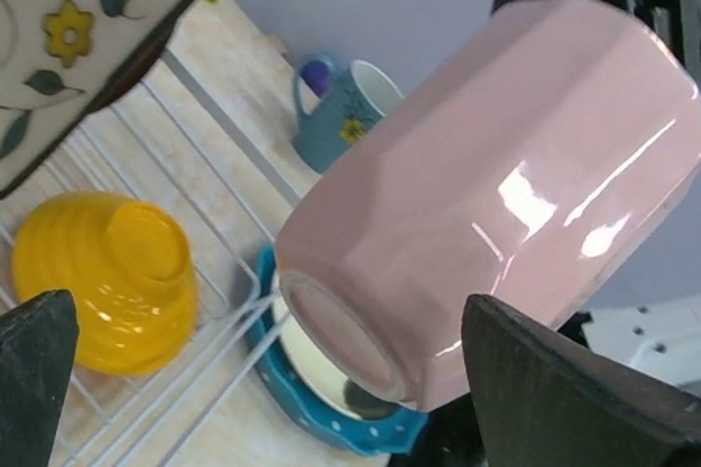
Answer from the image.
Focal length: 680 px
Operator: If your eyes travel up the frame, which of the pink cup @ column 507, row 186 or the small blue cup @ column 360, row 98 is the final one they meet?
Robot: The small blue cup.
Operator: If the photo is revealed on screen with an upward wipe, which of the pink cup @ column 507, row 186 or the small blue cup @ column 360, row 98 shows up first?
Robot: The pink cup.
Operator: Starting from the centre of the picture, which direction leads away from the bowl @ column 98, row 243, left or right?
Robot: Right.
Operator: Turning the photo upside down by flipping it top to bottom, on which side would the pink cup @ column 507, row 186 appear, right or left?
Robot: Right.
